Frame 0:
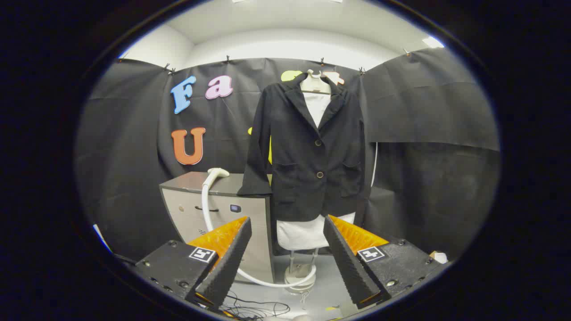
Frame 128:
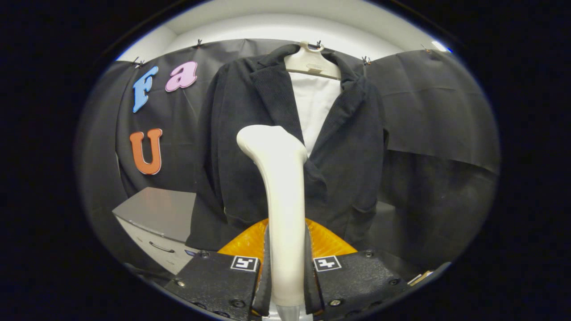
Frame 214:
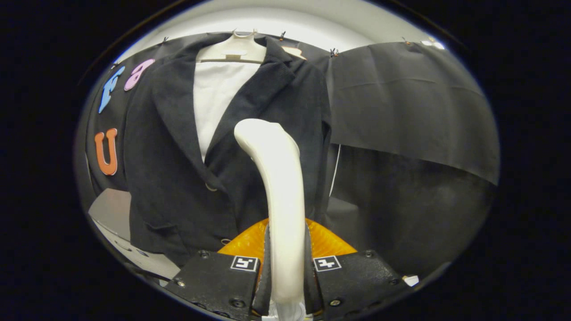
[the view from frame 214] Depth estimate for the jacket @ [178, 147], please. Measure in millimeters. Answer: 147 mm or so.
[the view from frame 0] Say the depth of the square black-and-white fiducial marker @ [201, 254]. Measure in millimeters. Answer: Close to 58 mm.
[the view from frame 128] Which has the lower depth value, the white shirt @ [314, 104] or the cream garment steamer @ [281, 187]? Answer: The cream garment steamer is in front.
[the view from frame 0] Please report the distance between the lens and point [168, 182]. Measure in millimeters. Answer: It's 480 mm away.
